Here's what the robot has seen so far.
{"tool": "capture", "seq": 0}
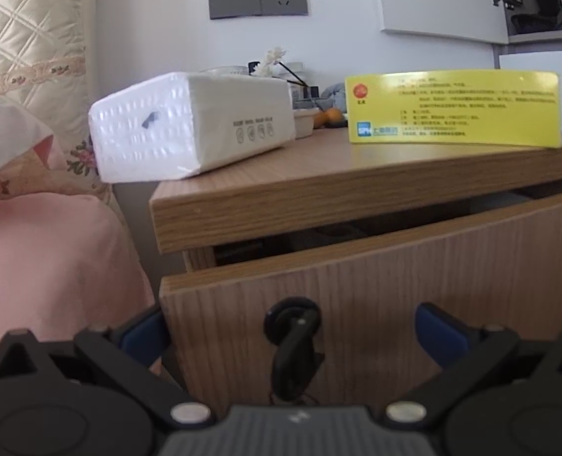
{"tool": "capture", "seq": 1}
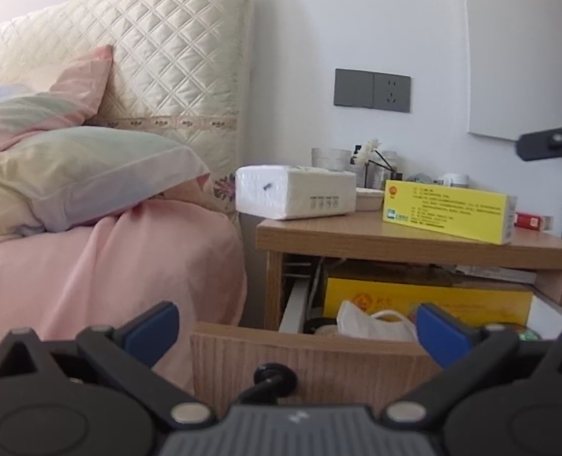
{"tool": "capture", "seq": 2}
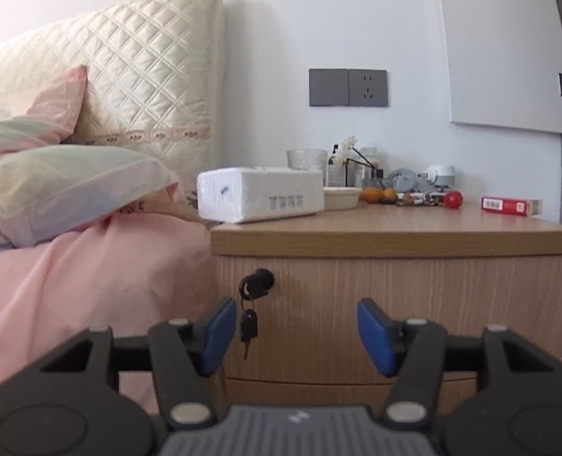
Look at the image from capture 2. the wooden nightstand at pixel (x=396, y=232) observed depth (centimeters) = 31.8
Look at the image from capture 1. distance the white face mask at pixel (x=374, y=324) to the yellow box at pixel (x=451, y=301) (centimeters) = 10.5
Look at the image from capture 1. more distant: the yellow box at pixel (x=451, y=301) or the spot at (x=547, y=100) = spot at (x=547, y=100)
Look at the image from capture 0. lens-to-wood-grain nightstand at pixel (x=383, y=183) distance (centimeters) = 16.9
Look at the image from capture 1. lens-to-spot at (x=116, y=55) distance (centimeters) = 64.1
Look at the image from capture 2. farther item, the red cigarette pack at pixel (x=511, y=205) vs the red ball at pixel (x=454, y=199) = red ball
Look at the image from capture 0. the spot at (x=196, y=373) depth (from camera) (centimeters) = 12.4
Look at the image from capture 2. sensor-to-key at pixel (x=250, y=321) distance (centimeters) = 33.2
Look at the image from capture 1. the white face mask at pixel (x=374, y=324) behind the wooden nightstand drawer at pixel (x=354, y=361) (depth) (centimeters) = 16.8
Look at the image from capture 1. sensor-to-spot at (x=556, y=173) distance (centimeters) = 71.3
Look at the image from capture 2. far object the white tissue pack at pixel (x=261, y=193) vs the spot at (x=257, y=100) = spot at (x=257, y=100)
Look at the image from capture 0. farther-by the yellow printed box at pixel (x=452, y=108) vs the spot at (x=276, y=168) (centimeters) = 3.1
